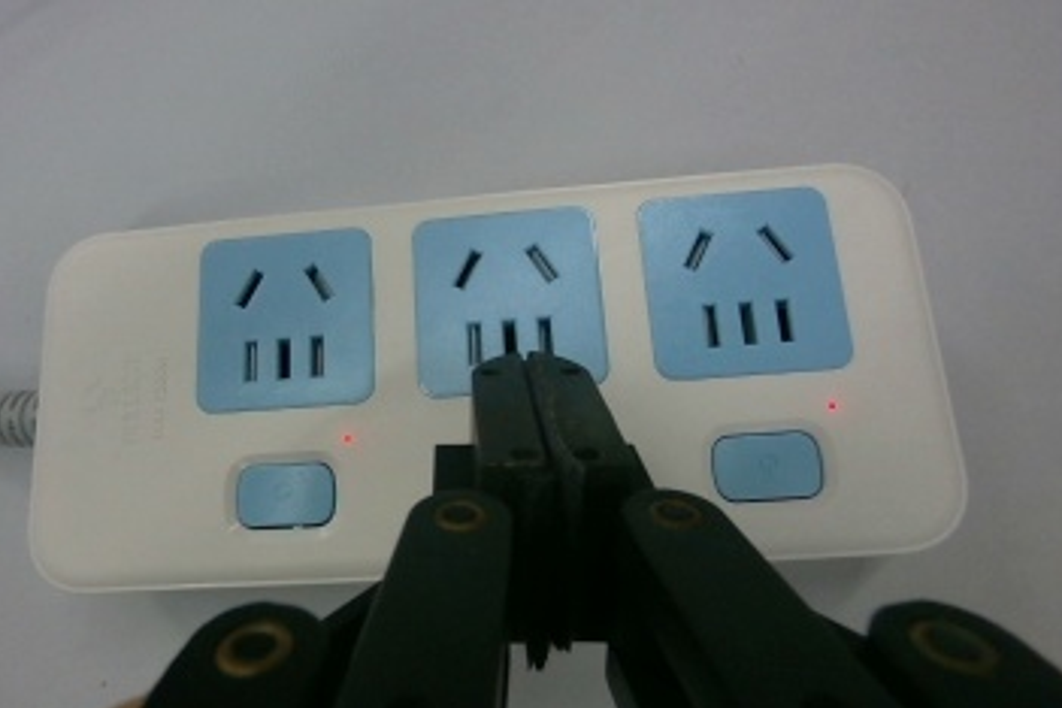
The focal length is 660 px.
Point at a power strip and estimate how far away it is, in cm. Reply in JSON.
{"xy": [264, 343], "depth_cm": 12.2}
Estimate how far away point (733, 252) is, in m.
0.118
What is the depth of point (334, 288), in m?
0.123
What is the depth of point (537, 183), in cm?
15.7
